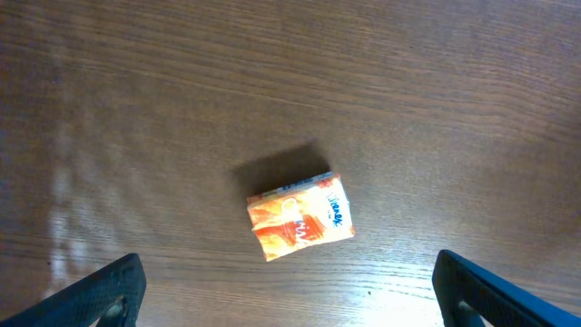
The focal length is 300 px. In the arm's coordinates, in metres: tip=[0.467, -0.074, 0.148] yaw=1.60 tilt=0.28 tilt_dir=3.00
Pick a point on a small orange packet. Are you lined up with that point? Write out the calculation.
Small orange packet: pixel (300, 213)
Spot straight below the gripper: (281, 170)
Offset right in the image ≈ 0.014 m
Offset up in the image ≈ -0.027 m
Image right, in the arm's axes = (cos(yaw), sin(yaw)) = (cos(1.60), sin(1.60)) = (-0.029, 1.000)
Image up, in the arm's axes = (-sin(yaw), cos(yaw)) = (-1.000, -0.029)
Move = offset right × image right + offset up × image up = 0.014 × (-0.029, 1.000) + (-0.027) × (-1.000, -0.029) = (0.027, 0.015) m
Target = tip + move = (0.467, -0.074) + (0.027, 0.015) = (0.494, -0.059) m
Distance to move = √(0.027² + 0.015²) = 0.031 m
Lined up (within 0.02 m)? 0.031 ≥ 0.02, so no
